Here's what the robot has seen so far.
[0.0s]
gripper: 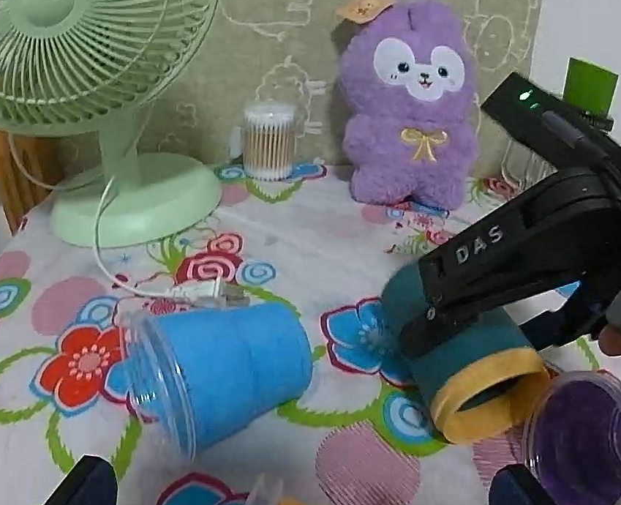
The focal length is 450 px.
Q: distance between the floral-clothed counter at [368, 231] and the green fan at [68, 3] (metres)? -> 0.302 m.
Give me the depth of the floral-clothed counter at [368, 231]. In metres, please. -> 0.400 m.
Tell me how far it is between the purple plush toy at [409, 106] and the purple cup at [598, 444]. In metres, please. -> 0.319 m.
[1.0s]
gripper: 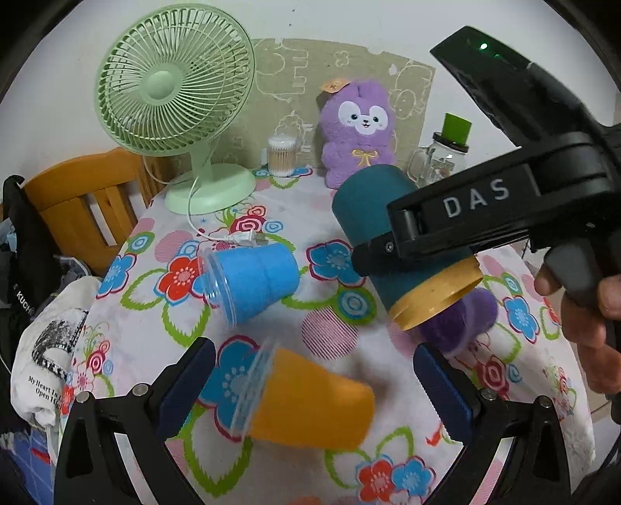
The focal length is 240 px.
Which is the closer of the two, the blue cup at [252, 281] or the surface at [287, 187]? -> The blue cup at [252, 281].
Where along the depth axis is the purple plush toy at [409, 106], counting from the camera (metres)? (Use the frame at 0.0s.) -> 0.399 m.
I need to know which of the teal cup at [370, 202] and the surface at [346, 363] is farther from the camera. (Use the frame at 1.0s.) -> The surface at [346, 363].
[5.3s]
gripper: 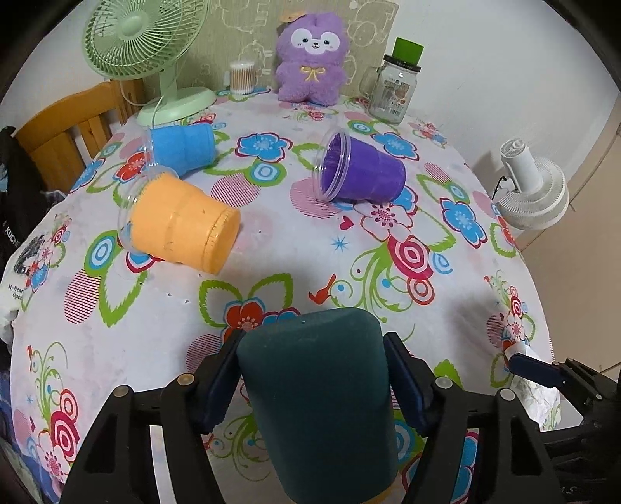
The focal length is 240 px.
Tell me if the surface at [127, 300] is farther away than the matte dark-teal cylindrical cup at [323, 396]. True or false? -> True.
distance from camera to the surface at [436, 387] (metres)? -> 0.070 m.
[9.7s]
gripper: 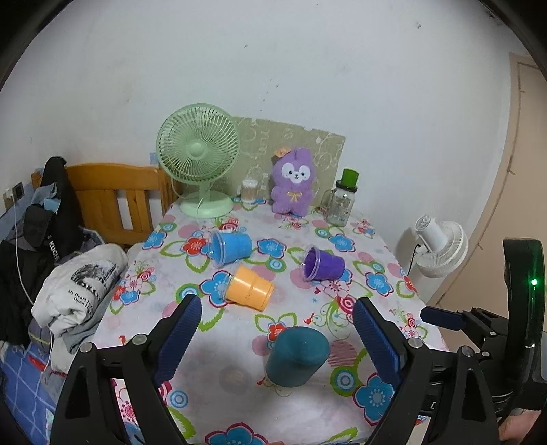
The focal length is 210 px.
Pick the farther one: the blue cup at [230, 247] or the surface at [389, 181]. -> The surface at [389, 181].
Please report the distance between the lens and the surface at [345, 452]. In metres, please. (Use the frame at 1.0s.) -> 0.146 m.
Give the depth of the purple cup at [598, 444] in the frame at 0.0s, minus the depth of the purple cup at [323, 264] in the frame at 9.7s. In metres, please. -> -0.219 m.
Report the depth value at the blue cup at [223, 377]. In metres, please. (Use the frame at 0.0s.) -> 0.183 m.
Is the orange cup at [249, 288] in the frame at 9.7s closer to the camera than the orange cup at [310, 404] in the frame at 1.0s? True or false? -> False.
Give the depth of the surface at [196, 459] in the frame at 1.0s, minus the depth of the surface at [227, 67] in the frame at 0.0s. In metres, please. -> -0.329 m.
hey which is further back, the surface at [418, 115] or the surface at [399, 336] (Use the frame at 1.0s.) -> The surface at [418, 115].
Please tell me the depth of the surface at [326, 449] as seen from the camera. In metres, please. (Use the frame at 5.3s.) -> 0.077 m.
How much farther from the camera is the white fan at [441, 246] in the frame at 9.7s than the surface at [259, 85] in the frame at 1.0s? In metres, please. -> 0.354 m.
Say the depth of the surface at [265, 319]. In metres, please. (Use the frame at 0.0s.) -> 0.214 m.
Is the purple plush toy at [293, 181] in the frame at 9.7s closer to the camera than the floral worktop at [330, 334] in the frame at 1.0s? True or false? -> False.
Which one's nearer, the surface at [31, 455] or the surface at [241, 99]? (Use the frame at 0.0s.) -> The surface at [31, 455].
